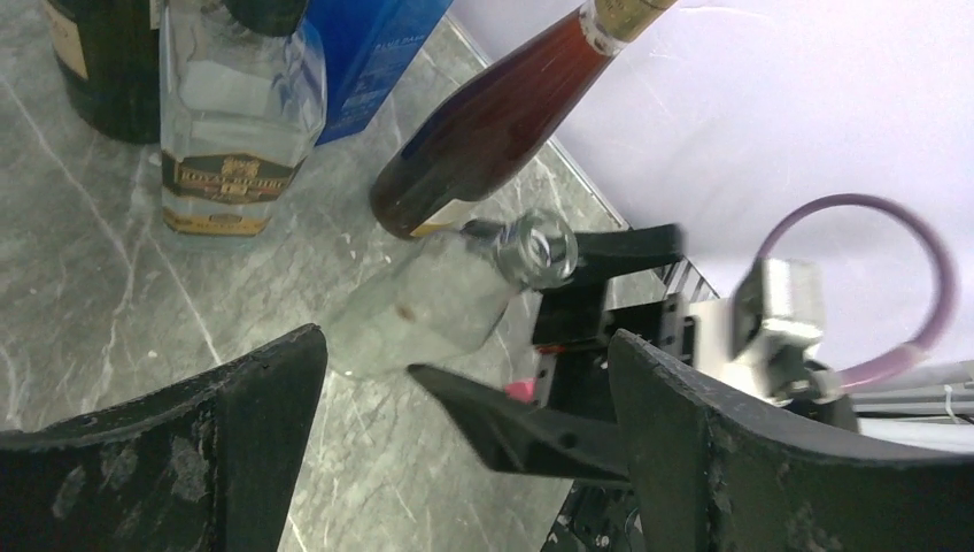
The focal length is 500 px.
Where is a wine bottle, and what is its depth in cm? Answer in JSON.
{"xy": [488, 127], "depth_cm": 30.8}
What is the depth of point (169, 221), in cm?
30.3
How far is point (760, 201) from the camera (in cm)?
55.9
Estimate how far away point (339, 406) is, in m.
0.38
